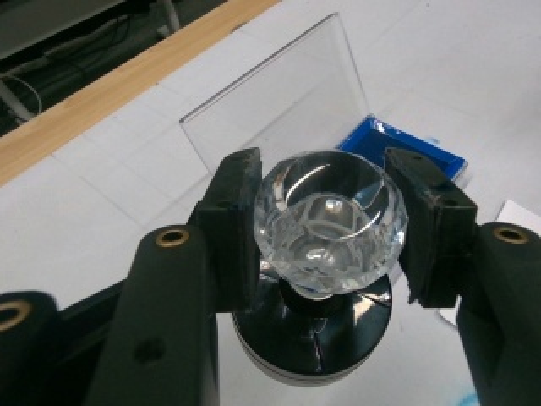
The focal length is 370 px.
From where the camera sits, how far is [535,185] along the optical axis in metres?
0.247

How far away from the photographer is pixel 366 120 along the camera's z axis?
291 millimetres

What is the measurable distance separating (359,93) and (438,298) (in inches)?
9.06

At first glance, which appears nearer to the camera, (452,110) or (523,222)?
(523,222)

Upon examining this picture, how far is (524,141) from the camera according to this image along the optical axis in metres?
0.272

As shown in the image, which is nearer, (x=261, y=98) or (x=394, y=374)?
(x=394, y=374)

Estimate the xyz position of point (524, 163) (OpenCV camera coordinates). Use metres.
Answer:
(0.193, -0.030, 0.260)

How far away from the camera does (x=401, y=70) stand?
0.347 metres

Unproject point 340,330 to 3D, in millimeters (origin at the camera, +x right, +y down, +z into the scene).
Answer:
(20, 37, 104)

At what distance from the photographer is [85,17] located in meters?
1.556

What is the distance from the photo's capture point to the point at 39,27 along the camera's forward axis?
4.777ft

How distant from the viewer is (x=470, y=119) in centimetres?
29.5

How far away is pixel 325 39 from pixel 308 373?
0.220 meters

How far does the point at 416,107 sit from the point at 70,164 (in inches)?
12.08

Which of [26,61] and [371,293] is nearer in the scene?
[371,293]

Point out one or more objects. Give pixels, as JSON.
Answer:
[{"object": "stamp", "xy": [330, 217]}]

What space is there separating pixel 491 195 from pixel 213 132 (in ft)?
0.643

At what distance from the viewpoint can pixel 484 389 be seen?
68 mm
